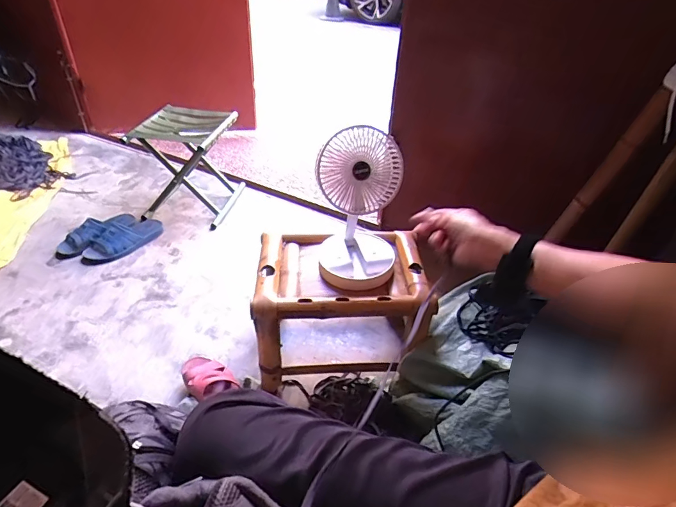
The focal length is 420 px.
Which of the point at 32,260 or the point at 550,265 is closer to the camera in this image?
the point at 550,265

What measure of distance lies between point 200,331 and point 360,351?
408 mm

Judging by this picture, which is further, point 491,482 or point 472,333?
point 472,333

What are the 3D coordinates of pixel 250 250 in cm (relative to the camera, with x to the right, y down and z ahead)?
(-28.4, -0.9, 137.6)

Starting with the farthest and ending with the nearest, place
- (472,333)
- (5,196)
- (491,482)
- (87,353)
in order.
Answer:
1. (5,196)
2. (87,353)
3. (472,333)
4. (491,482)

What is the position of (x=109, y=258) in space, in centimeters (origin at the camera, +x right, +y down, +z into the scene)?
(-69.1, 1.5, 128.0)

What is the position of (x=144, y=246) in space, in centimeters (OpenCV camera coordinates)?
(-61.5, -2.3, 134.2)

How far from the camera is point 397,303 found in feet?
2.70

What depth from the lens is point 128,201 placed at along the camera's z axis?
1569mm

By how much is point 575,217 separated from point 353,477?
83.1 cm

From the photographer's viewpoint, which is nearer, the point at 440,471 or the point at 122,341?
the point at 440,471

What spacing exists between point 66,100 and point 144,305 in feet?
4.47

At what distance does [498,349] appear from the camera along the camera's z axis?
79.2cm

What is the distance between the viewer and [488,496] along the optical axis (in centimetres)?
37.0

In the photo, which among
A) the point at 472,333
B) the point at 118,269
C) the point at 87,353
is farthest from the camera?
the point at 118,269

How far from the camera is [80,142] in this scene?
1.94m

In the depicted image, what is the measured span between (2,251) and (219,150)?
973mm

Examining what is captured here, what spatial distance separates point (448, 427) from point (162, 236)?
3.535ft

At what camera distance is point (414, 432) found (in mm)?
809

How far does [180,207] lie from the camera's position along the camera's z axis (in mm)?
1536

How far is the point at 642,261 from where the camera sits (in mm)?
445

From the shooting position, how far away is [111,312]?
111.0 centimetres

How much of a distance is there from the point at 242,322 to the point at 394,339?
39.6 centimetres
